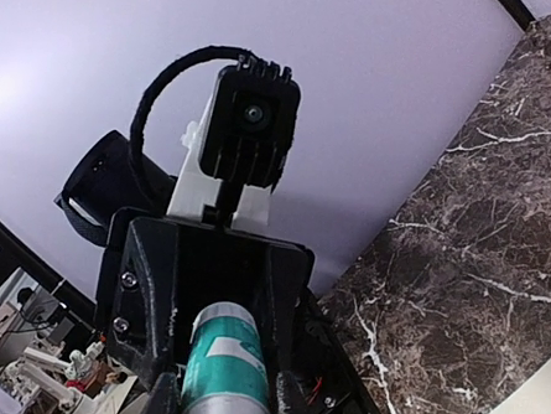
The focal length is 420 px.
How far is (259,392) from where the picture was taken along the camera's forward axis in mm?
90

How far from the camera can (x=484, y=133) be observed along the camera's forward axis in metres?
0.637

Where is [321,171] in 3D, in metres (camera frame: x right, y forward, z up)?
(0.080, 0.736, 0.061)

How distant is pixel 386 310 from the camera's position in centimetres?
55.7

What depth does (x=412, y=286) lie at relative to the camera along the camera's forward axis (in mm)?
545

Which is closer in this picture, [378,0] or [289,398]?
[289,398]

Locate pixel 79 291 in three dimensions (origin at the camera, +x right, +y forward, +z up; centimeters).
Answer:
(-35.2, 70.7, -16.0)

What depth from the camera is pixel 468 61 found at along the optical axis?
749mm

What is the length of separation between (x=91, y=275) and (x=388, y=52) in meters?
0.672

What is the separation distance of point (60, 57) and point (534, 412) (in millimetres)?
800

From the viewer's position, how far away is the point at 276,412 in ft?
0.264

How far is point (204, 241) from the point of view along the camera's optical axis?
0.614ft

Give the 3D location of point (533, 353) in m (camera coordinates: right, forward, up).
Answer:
(0.234, 0.323, -0.134)

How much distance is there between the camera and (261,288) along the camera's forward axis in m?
0.173

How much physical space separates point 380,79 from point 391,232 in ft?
0.884

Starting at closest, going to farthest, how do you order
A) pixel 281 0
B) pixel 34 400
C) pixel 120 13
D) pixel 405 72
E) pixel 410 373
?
pixel 410 373 < pixel 120 13 < pixel 281 0 < pixel 405 72 < pixel 34 400

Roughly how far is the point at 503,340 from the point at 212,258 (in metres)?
0.326

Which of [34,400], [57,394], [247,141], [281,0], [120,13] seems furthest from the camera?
[34,400]

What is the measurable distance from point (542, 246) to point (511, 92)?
351 mm

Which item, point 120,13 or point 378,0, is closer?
point 120,13

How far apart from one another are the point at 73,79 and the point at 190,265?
0.596m

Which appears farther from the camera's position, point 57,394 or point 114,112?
point 57,394

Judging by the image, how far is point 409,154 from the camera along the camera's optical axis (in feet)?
2.483
